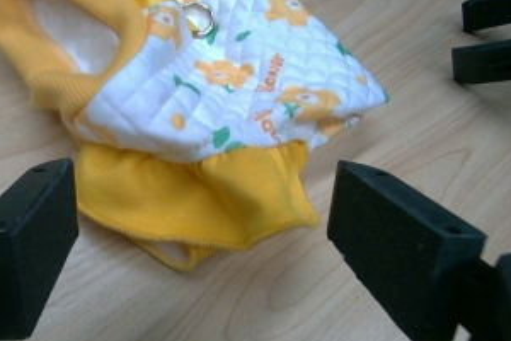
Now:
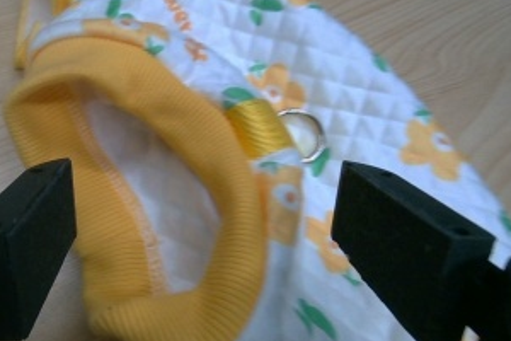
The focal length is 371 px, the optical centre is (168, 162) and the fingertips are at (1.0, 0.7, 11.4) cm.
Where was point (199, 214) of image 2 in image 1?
[111, 50]
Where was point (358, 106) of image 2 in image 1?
out of view
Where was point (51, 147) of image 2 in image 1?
[5, 20]
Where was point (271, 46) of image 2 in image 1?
out of view
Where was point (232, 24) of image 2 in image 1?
out of view
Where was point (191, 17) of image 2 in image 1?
out of view
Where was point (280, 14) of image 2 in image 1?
out of view
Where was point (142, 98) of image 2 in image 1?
out of view
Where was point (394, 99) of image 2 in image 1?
out of view
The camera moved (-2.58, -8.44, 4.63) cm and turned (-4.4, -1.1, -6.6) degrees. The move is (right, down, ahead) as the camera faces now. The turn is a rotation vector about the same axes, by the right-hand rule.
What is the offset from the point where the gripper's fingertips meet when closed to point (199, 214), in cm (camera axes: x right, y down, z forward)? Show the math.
Same point in image 1: (111, 50)
Lens distortion: small
With the camera's turn undone = (111, 50) rotated by (4.4, 1.1, 6.6) degrees = (132, 13)
Shift in y = 13 - 214 = -201 px
Pixels from centre = 13 - 162 = -149 px
Depth = (focal length · move down - pixels from centre · move ahead) / shift = (371 · (-8.44) - (-149) · 4.63) / (-201) = (-3131.24 - (-689.87)) / (-201) = -2441.37 / (-201) = 12.1 cm
Right of the camera = (x - centre x) · depth / focal length = (199 - 168) · 12.1 / 371 = 1.0 cm
Down from the camera = (y - centre y) · depth / focal length = (214 - 162) · 12.1 / 371 = 1.7 cm
Offset = (right, down, depth) - fingertips = (1.0, 1.7, 12.1) - (1.0, 0.7, 11.4) = (0.0, 1.0, 0.7) cm
Would closing now pinch that exact spot? maybe
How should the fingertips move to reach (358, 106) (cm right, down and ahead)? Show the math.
Same point in image 1: out of view, so can't triangulate
Depth ≈ 15.4 cm
Right of the camera = (x - centre x) · depth / focal length = (358 - 168) · 15.4 / 371 = 7.9 cm
Down from the camera = (y - centre y) · depth / focal length = (106 - 162) · 15.4 / 371 = -2.3 cm
Offset = (right, down, depth) - fingertips = (7.9, -2.3, 15.4) - (1.0, 0.7, 11.4) = (6.9, -3.0, 4.0) cm
Would closing now pinch that exact spot? no
